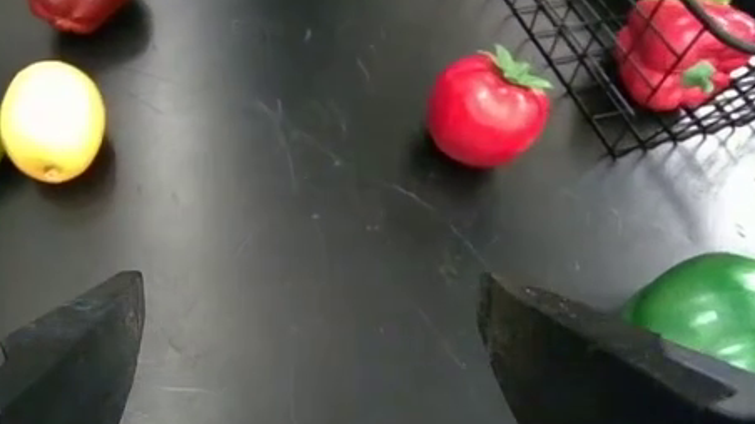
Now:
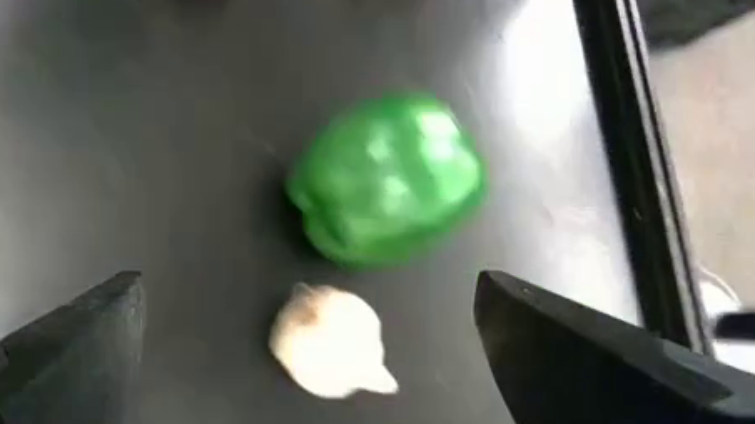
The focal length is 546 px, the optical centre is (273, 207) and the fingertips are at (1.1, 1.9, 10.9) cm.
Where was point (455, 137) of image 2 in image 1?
out of view
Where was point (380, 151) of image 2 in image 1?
[710, 317]
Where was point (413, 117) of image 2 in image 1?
[736, 281]
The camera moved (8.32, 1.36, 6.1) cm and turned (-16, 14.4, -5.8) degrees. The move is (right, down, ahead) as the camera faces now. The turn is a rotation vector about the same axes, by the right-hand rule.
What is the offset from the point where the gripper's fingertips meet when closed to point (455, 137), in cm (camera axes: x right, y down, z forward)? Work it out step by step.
Match in image 1: out of view, so can't triangulate
Depth ~ 23.3 cm
Right of the camera = (x - centre x) * depth / focal length = (455 - 273) * 23.3 / 546 = 7.8 cm
Down from the camera = (y - centre y) * depth / focal length = (137 - 207) * 23.3 / 546 = -3.0 cm
Offset = (right, down, depth) - fingertips = (7.8, -3.0, 23.3) - (1.1, 1.9, 10.9) = (6.7, -4.9, 12.4) cm
Would the fingertips close on that exact spot? no
